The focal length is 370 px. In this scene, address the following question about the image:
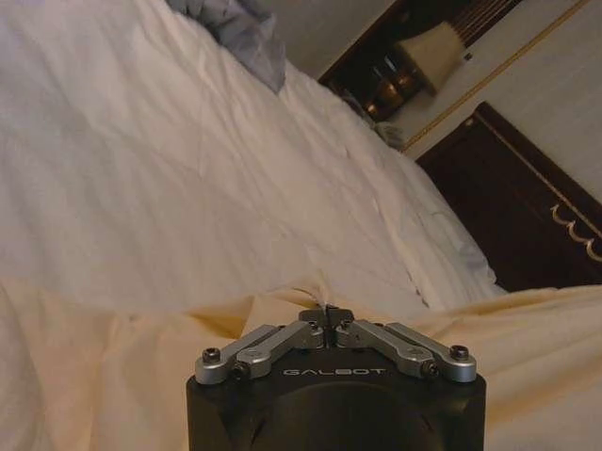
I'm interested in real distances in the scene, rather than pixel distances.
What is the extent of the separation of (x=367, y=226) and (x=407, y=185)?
0.711m

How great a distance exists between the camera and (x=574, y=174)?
5.875ft

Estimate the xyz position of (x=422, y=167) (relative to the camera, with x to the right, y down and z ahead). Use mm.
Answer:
(778, -374, 2371)

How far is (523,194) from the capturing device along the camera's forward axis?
1872 millimetres

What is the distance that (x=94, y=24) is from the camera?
0.497m

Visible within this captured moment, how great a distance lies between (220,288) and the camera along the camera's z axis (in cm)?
38.5

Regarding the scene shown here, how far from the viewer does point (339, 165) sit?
103.3 centimetres

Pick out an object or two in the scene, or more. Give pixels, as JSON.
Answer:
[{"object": "clothes", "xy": [141, 377]}]

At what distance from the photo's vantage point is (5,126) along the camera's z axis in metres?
0.307

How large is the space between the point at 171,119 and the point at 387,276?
1.707ft

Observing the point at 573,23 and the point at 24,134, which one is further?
the point at 573,23

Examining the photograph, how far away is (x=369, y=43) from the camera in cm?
349.9

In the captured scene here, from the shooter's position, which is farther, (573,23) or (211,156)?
(573,23)

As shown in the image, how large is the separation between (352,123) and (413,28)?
7.912 feet

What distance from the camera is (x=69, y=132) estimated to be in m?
0.359

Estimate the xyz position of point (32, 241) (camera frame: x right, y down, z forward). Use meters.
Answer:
(-0.192, 0.011, 0.264)

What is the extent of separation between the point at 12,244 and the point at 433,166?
7.689 feet

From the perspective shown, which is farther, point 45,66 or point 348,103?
point 348,103
